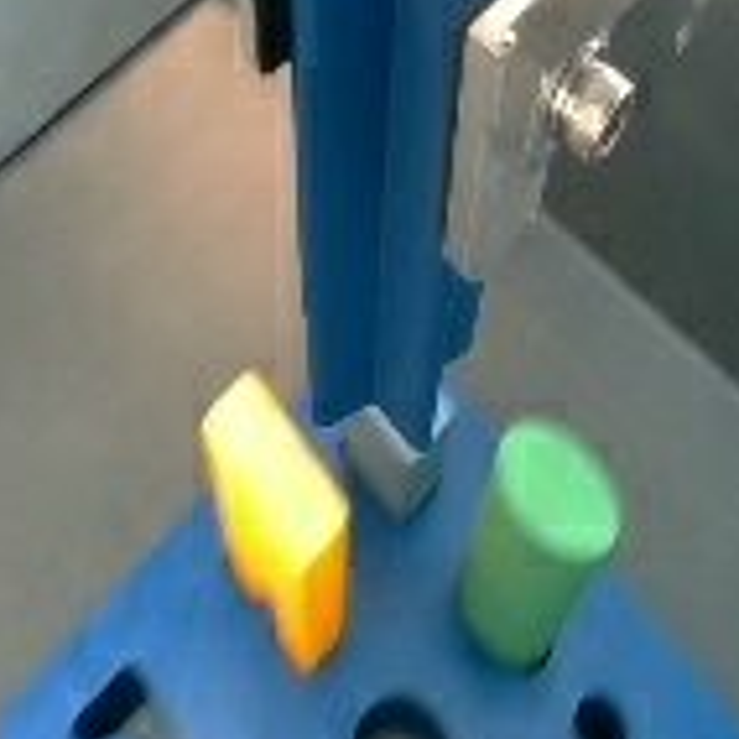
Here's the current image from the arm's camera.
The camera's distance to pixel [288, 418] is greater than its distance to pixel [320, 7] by 0.29 metres.
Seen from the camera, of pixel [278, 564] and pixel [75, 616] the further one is pixel [75, 616].
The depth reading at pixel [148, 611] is 0.35 metres.
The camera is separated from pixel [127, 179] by 0.50 metres.
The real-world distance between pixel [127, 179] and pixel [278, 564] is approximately 0.29 metres.
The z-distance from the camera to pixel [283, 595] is 0.29 metres.
